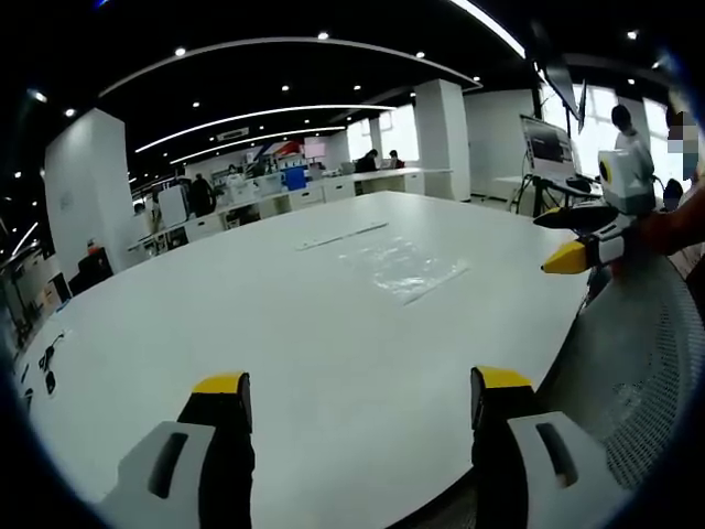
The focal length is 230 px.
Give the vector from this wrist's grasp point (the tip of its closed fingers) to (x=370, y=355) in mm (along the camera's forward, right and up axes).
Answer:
(130, 17, -55)

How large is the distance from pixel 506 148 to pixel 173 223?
576.5 cm

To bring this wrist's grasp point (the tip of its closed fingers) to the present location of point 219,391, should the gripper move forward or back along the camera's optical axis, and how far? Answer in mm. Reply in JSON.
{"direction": "back", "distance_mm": 50}

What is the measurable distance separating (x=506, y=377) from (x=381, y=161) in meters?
5.199

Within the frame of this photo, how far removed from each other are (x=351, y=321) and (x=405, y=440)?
186 millimetres

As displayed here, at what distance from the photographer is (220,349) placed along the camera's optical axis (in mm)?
273

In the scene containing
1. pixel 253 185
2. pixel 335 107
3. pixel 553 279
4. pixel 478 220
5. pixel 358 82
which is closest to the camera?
pixel 553 279

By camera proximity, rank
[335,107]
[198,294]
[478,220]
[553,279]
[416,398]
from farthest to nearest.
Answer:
1. [335,107]
2. [478,220]
3. [198,294]
4. [553,279]
5. [416,398]

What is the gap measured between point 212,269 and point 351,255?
399mm

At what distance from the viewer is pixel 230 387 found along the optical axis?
0.257 ft

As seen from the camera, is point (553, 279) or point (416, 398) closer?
point (416, 398)

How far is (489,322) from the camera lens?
27.0 cm

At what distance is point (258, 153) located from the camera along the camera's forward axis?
5.811 meters

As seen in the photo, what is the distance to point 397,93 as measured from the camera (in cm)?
438.7

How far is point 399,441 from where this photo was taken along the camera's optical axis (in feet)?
0.500

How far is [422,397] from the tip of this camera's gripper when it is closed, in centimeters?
12.2

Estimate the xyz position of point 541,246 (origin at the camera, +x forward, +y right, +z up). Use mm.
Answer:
(454, 467, 46)

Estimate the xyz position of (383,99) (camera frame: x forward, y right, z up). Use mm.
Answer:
(4891, 665, 4264)

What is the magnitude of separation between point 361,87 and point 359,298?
5776 mm

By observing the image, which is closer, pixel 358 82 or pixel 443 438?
pixel 443 438

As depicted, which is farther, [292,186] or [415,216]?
[292,186]

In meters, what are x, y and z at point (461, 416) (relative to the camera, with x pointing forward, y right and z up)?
(0.163, 0.093, -0.138)

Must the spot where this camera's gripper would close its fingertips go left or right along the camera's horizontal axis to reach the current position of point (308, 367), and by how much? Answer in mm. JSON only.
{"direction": "left", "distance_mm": 54}

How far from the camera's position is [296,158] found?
5447 millimetres

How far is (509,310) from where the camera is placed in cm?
28.2

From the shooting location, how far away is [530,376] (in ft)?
0.579

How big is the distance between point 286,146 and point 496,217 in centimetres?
659.5
